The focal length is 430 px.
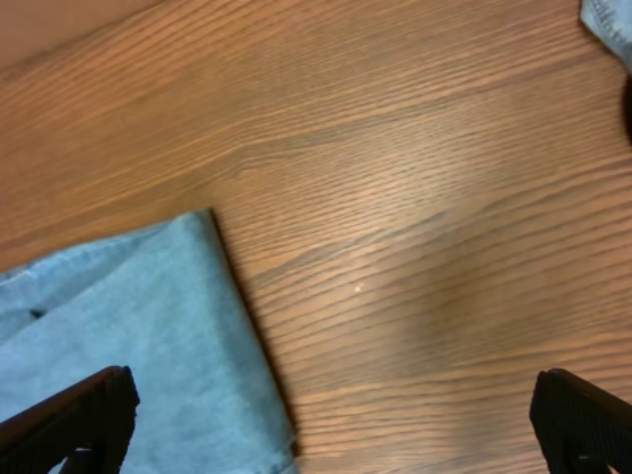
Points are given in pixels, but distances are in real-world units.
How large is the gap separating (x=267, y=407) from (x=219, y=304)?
0.089 m

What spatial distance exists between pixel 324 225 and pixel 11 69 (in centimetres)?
35.8

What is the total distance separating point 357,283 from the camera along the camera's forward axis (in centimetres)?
35.3

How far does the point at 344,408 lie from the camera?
14.08 inches

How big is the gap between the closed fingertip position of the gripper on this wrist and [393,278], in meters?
0.258

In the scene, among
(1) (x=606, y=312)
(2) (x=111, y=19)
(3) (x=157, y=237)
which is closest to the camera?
(1) (x=606, y=312)

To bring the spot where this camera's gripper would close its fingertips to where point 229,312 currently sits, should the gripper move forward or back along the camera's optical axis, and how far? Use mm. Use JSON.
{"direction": "forward", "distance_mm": 248}

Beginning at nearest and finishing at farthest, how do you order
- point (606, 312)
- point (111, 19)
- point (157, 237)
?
point (606, 312)
point (157, 237)
point (111, 19)

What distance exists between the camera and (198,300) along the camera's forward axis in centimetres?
33.8

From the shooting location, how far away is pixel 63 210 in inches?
16.63

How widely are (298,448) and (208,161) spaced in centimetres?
26.3

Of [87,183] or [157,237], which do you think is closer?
[157,237]

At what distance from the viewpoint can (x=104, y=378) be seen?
3.40 inches

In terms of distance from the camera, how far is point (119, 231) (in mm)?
408

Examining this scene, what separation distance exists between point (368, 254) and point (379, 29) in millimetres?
185

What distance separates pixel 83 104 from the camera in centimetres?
41.5

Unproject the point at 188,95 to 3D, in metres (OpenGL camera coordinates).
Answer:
(-0.114, 0.128, -0.388)

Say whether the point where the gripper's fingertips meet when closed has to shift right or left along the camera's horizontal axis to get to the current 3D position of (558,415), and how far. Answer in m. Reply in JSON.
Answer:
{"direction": "right", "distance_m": 0.045}

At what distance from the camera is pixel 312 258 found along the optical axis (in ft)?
1.189

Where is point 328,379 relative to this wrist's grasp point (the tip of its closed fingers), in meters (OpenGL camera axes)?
(0.007, -0.086, -0.265)

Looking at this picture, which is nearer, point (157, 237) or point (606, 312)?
point (606, 312)

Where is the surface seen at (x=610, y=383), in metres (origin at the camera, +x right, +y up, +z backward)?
(0.220, -0.110, -0.308)

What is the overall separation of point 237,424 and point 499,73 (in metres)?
0.336

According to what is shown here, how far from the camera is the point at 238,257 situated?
37.9 cm

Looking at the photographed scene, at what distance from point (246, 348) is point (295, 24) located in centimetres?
27.3

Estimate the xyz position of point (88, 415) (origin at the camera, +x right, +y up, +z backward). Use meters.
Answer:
(-0.042, -0.033, -0.080)
